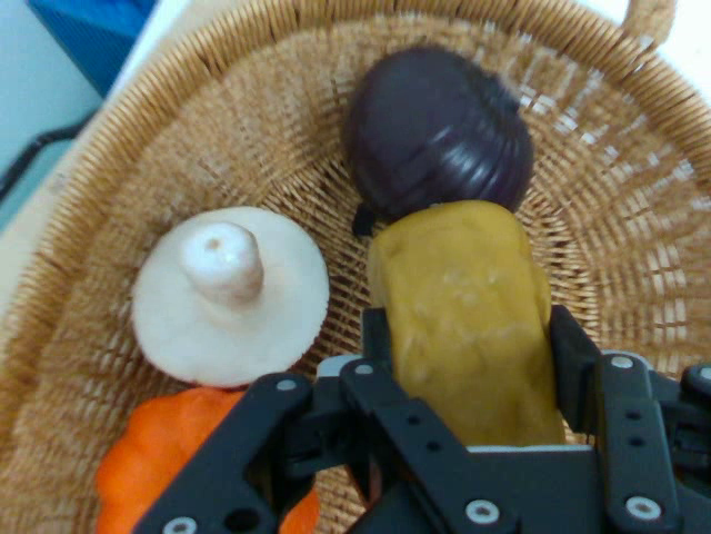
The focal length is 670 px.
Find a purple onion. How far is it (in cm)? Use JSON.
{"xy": [439, 127], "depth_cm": 24.1}
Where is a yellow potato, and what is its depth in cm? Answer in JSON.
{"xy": [467, 323], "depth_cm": 17.9}
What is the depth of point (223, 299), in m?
0.243
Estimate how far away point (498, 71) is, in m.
0.297
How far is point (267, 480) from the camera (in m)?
0.125
